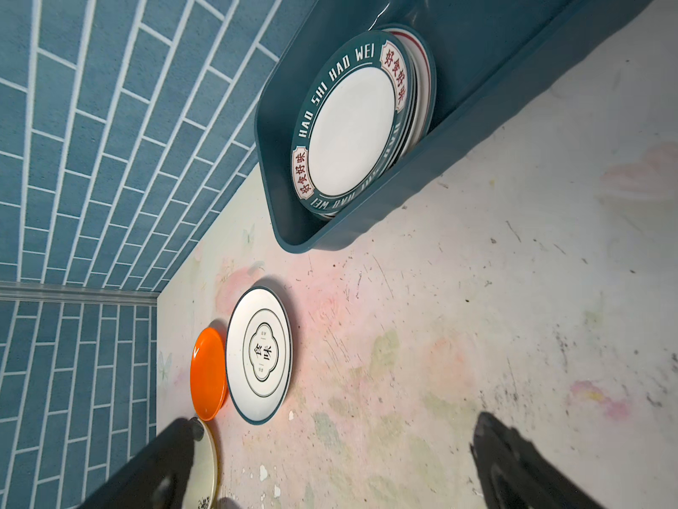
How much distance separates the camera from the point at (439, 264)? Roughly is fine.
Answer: Depth: 262 mm.
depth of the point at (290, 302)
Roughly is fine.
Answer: It's about 401 mm away.
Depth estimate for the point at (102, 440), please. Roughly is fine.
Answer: It's roughly 656 mm from the lens.
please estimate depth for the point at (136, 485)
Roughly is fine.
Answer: Around 65 mm.
